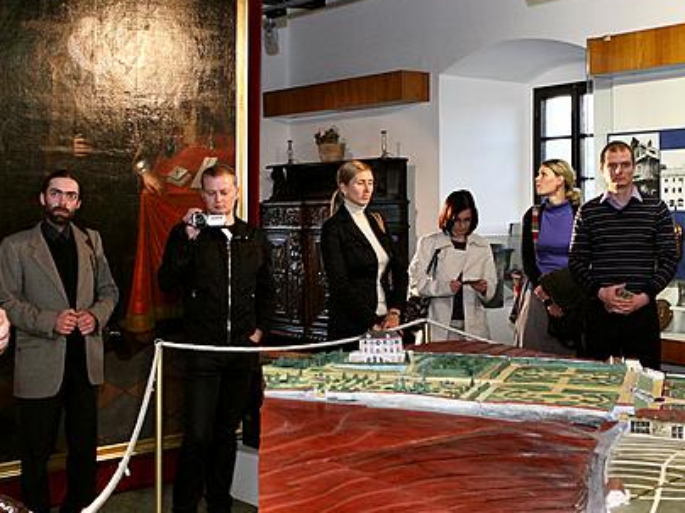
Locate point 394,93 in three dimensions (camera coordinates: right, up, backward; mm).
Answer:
(472, 1487, -9941)

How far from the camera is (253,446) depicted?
20.7 ft

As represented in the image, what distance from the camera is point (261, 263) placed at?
5.62m

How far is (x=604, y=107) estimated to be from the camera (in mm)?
7290

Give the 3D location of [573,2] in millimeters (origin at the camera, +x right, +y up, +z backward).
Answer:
(1774, 1948, -8371)

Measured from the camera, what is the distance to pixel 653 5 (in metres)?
7.68

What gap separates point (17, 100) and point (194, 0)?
53.1 inches

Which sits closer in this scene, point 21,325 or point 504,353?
point 504,353

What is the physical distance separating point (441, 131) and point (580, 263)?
4.05 m

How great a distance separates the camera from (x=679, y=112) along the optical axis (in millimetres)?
6823

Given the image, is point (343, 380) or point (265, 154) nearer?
point (343, 380)

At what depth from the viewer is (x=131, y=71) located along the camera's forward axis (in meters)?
6.36

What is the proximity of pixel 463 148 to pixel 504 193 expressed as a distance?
2.06 feet

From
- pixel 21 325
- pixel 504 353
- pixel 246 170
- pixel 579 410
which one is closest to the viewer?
pixel 579 410

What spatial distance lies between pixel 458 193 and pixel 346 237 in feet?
3.92

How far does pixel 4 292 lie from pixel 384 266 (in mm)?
2131

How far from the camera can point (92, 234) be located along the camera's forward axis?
5730mm

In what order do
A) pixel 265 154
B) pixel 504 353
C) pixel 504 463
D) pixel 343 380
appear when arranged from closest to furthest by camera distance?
1. pixel 504 463
2. pixel 343 380
3. pixel 504 353
4. pixel 265 154

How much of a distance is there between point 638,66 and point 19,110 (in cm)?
395

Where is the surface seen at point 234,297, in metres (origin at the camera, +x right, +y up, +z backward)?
(-0.55, -0.21, -5.49)

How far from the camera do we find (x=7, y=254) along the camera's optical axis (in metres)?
5.42

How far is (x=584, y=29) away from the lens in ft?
27.2

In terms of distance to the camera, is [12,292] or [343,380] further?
[12,292]
